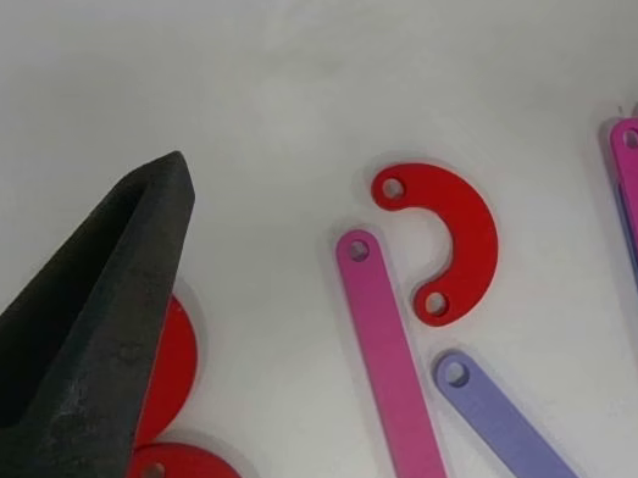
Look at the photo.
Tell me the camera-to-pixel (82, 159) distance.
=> about 12.7 inches
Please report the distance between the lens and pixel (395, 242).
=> about 12.8 inches
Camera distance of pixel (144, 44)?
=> about 13.0 inches
